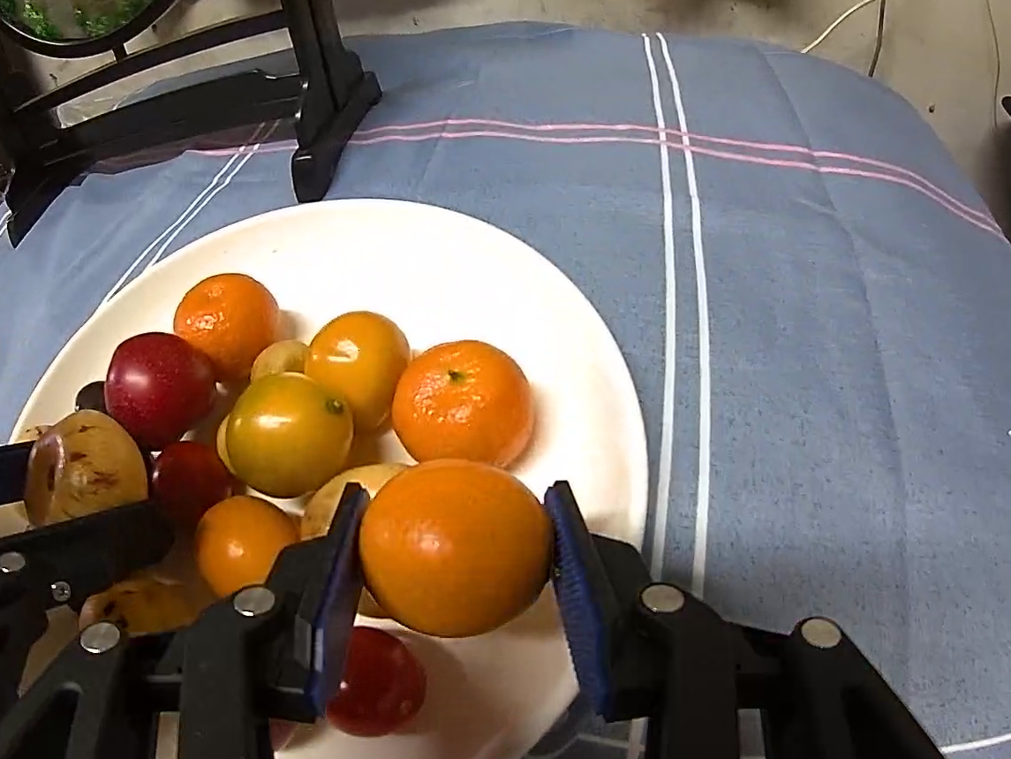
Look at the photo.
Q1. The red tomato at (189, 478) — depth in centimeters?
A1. 16.3 centimeters

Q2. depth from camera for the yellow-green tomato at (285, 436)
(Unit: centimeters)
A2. 14.7 centimeters

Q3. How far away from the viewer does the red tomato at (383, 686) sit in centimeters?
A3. 11.6 centimeters

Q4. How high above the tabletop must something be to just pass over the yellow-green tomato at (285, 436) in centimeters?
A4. 4.9 centimeters

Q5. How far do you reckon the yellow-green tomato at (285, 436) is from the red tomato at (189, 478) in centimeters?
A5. 4.9 centimeters

